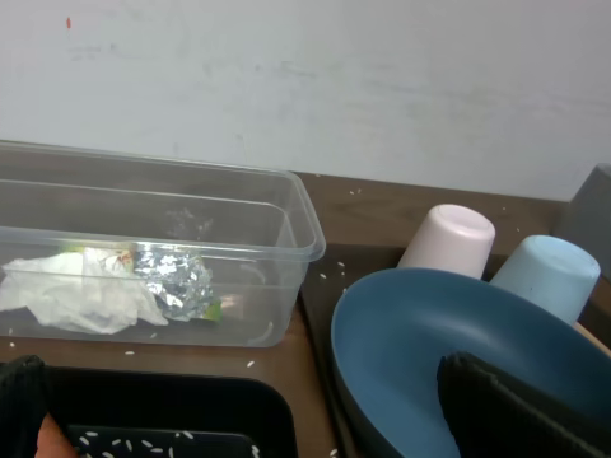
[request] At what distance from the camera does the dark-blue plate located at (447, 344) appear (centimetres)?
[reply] 33.6 centimetres
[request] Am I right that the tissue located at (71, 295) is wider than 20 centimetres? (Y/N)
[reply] N
